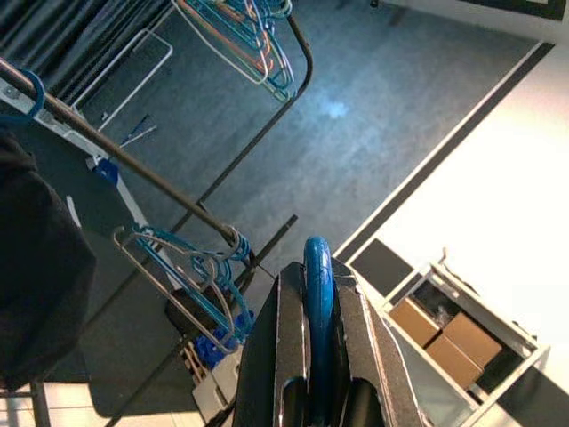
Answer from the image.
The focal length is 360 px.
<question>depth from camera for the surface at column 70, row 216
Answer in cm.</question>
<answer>around 38.2 centimetres</answer>
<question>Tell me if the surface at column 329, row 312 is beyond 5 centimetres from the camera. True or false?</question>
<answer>true</answer>
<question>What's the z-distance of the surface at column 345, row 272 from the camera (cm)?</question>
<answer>around 9.5 centimetres</answer>
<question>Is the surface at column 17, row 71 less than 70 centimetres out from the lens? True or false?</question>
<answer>true</answer>
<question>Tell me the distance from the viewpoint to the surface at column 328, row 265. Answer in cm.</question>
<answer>around 8.8 centimetres</answer>
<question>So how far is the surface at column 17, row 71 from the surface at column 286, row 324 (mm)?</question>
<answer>around 425 millimetres</answer>
